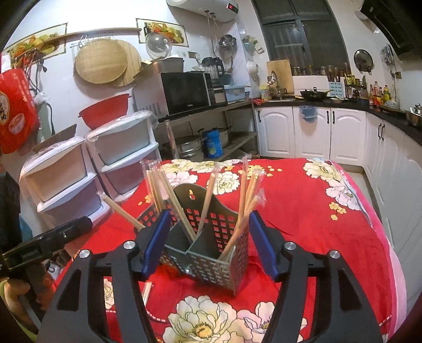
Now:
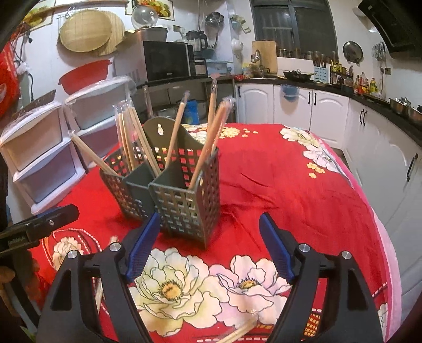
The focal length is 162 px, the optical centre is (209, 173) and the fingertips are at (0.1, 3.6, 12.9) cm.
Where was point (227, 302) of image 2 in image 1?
[250, 339]
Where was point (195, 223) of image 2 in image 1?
[227, 279]
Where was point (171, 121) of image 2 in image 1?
[202, 189]
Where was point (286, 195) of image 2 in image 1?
[309, 242]
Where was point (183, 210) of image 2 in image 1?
[217, 271]
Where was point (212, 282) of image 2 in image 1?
[239, 324]
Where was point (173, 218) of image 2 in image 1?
[207, 273]
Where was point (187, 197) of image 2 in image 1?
[222, 265]
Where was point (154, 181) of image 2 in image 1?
[190, 248]
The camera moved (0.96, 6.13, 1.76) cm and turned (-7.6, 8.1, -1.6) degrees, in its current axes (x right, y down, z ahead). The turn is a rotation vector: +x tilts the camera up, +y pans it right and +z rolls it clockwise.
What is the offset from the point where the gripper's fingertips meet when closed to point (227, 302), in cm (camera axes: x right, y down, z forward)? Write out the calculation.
Match in image 1: (250, 339)
Lens distortion: too large to triangulate
Estimated depth: about 14.4 cm
Right of the camera: about 2.1 cm
Down from the camera: about 15.0 cm
From the fingertips = (right, down, depth) - fingertips = (2.1, 15.0, 14.4) - (0.1, 3.6, 12.9) = (2.0, 11.4, 1.5) cm
Between the fingers? no
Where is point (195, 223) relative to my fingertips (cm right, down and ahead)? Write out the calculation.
Match in image 1: (227, 279)
Lens distortion: too large to triangulate
Estimated depth: about 19.3 cm
Right of the camera: about -1.7 cm
Down from the camera: about 6.2 cm
From the fingertips = (right, down, depth) - fingertips = (-1.7, 6.2, 19.3) - (0.1, 3.6, 12.9) = (-1.8, 2.6, 6.4) cm
Between the fingers? no
